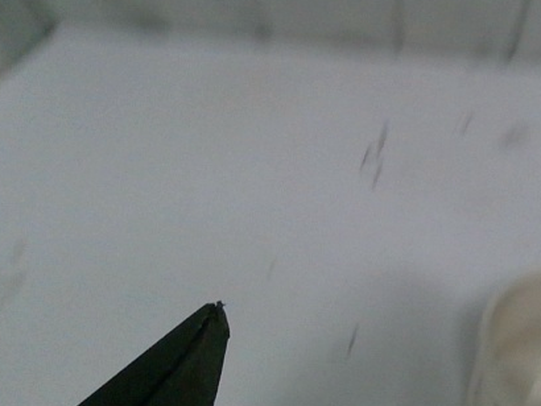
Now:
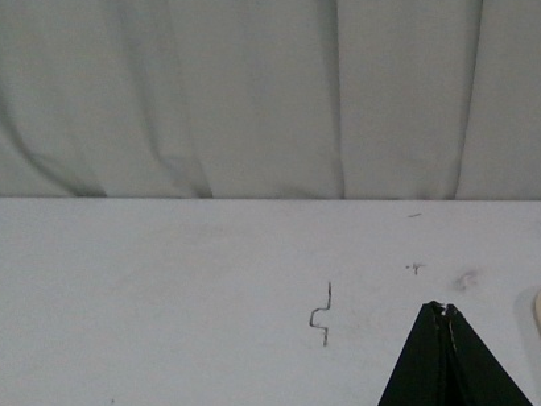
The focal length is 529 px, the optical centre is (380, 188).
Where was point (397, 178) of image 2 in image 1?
[458, 30]
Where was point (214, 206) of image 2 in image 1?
[274, 46]
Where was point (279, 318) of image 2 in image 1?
[335, 151]
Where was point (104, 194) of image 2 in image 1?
[170, 26]
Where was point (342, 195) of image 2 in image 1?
[400, 43]
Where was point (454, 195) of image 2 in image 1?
[513, 52]
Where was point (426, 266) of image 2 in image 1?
[479, 118]
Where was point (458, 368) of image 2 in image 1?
on the gripper
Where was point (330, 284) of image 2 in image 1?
[384, 126]
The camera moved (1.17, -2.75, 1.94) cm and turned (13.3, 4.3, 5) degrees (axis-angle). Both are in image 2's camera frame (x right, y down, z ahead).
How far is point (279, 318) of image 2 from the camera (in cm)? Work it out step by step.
Same point in image 1: (335, 151)
Lens distortion: small
Corrected for the turn = (335, 151) rotated by (-13.3, -4.3, -5) degrees = (296, 281)
Parallax in y = 281 - 318 = -37 px
Pixels from centre = 281 - 188 = 93 px
Depth = (focal length × move down - pixels from centre × move ahead) / parallax = (529 × (-2.75) - 93 × 1.94) / (-37) = (-1454.75 - 180.42) / (-37) = -1635.17 / (-37) = 44.2 cm
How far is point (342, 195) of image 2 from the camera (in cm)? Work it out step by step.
Same point in image 1: (400, 43)
Lens distortion: small
Corrected for the turn = (400, 43) rotated by (-13.3, -4.3, -5) degrees = (353, 170)
Parallax in y = 170 - 195 = -25 px
Pixels from centre = 170 - 188 = -18 px
Depth = (focal length × move down - pixels from centre × move ahead) / parallax = (529 × (-2.75) - (-18) × 1.94) / (-25) = (-1454.75 - (-34.92)) / (-25) = -1419.83 / (-25) = 56.8 cm
